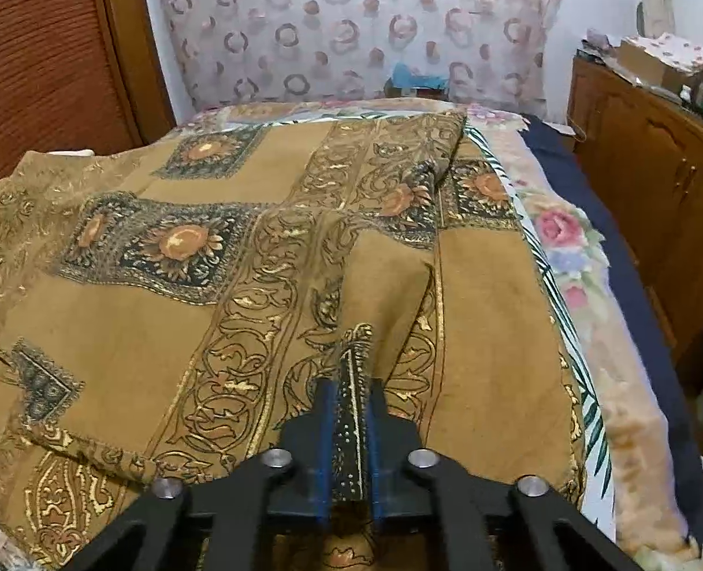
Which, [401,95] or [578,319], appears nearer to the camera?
[578,319]

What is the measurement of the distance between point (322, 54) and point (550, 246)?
1705 mm

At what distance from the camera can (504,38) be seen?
1431 millimetres

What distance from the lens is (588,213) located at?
69.4 centimetres

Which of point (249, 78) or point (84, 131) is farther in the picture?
point (249, 78)

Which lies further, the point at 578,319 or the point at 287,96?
the point at 287,96

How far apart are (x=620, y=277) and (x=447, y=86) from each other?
147.9cm

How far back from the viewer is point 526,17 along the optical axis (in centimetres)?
131.1

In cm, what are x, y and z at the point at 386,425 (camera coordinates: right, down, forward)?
(0.9, 3.7, 9.0)

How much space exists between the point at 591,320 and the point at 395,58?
1743 mm

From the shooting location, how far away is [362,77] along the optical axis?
176.4cm

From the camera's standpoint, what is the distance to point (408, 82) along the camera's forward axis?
5.383ft

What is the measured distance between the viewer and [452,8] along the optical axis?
1.400m

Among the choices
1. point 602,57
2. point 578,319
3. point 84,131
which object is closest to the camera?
point 578,319

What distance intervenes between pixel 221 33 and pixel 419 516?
233.3 cm

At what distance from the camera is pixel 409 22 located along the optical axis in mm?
1506

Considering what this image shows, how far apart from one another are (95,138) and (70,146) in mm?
124

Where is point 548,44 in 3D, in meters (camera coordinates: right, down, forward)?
(1.049, -1.308, 1.400)

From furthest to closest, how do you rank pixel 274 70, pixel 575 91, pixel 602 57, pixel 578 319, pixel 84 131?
pixel 274 70 → pixel 575 91 → pixel 602 57 → pixel 84 131 → pixel 578 319

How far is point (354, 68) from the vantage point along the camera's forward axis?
5.707ft

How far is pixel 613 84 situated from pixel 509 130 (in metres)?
0.736

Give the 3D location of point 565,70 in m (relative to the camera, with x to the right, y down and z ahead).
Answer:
(1.176, -1.208, 1.471)

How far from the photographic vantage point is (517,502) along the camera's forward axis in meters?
0.059
